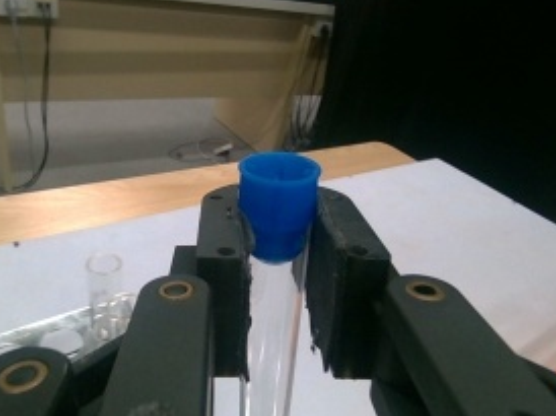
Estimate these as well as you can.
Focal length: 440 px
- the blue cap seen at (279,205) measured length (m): 0.026
